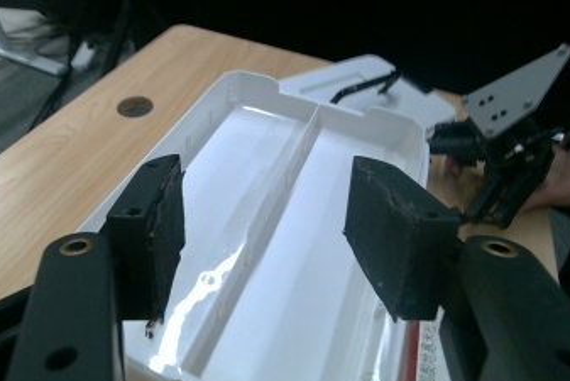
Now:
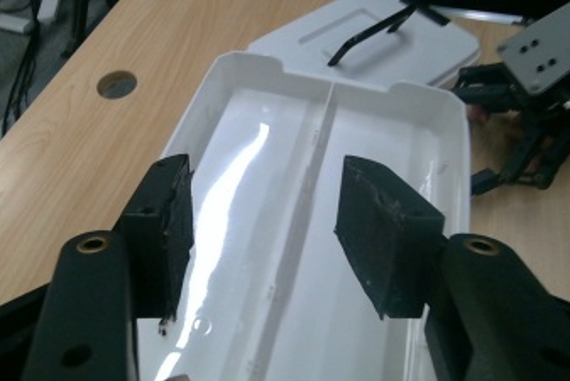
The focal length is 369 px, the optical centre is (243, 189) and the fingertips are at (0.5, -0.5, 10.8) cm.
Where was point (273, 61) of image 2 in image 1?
[271, 83]
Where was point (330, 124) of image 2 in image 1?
[314, 139]
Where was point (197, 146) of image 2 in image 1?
[193, 148]
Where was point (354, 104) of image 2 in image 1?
[335, 125]
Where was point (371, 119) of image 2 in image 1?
[349, 139]
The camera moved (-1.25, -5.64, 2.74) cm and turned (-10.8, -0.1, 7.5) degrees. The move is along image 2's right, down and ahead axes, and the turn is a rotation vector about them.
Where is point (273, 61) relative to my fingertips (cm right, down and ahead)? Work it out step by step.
Same point in image 1: (271, 83)
Lens distortion: small
With the camera's turn undone = (271, 83) rotated by (10.8, 0.1, -7.5) degrees = (254, -1)
Shift in y = -1 - 61 = -62 px
Pixels from centre = -1 - 189 = -190 px
Depth = (focal length * move down - pixels from centre * move ahead) / shift = (369 * (-5.64) - (-190) * 2.74) / (-62) = (-2081.16 - (-520.6)) / (-62) = -1560.56 / (-62) = 25.2 cm
Right of the camera = (x - centre x) * depth / focal length = (273 - 243) * 25.2 / 369 = 2.0 cm
Down from the camera = (y - centre y) * depth / focal length = (61 - 189) * 25.2 / 369 = -8.7 cm
Offset = (right, down, depth) - fingertips = (2.0, -8.7, 25.2) - (0.5, -0.5, 10.8) = (1.5, -8.2, 14.4) cm
Between the fingers? no
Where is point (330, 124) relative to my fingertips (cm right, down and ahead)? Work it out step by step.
Same point in image 1: (314, 139)
Lens distortion: small
With the camera's turn undone = (314, 139) rotated by (10.8, 0.1, -7.5) degrees = (306, 56)
Shift in y = 56 - 124 = -68 px
Pixels from centre = 56 - 189 = -133 px
Depth = (focal length * move down - pixels from centre * move ahead) / shift = (369 * (-5.64) - (-133) * 2.74) / (-68) = (-2081.16 - (-364.42)) / (-68) = -1716.74 / (-68) = 25.2 cm
Right of the camera = (x - centre x) * depth / focal length = (330 - 243) * 25.2 / 369 = 5.9 cm
Down from the camera = (y - centre y) * depth / focal length = (124 - 189) * 25.2 / 369 = -4.4 cm
Offset = (right, down, depth) - fingertips = (5.9, -4.4, 25.2) - (0.5, -0.5, 10.8) = (5.4, -3.9, 14.4) cm
Between the fingers? no
